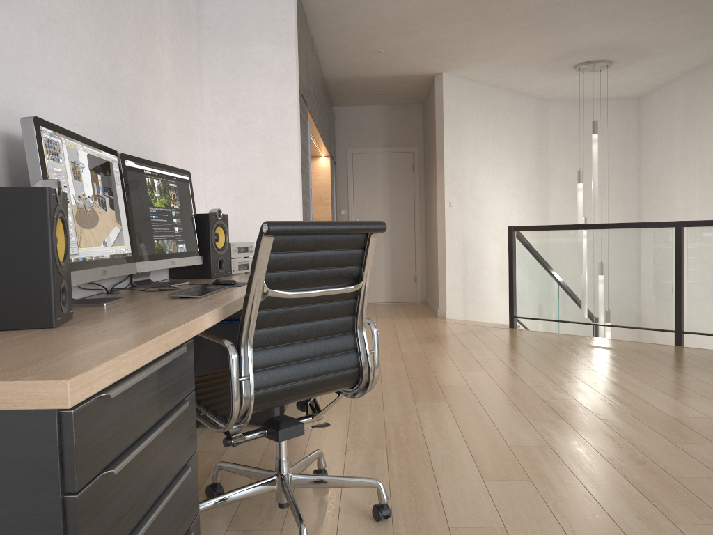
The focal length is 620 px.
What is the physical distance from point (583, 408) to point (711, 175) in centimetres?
453

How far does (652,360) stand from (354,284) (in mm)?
3296

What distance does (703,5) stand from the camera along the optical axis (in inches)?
192

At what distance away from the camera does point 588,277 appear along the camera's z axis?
18.0 feet

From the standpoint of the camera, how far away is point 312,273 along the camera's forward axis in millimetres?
1857

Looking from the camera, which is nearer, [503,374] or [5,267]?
[5,267]

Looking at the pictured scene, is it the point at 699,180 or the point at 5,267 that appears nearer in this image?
the point at 5,267

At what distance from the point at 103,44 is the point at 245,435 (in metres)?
1.63

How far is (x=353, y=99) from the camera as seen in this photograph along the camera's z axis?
7.99 m

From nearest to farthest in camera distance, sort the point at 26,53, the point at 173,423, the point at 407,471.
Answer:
the point at 173,423, the point at 26,53, the point at 407,471

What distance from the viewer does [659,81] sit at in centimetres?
736

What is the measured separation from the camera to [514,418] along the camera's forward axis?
3.14 metres

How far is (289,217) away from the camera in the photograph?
12.7 feet

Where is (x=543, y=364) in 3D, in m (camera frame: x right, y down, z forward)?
(1.33, 0.69, 4.39)

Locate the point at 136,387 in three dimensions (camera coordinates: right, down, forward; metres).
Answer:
(-0.41, 0.22, 1.15)

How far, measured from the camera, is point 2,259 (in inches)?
55.1

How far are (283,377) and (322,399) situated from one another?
1.81 m

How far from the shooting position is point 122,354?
1.08 meters

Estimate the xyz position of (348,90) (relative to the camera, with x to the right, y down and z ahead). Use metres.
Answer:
(-0.10, -2.14, 7.45)

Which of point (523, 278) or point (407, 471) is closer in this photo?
point (407, 471)

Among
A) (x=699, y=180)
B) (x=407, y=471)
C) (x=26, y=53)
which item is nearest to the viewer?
(x=26, y=53)

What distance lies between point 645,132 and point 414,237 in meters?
3.32

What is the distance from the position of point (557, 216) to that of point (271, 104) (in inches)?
220
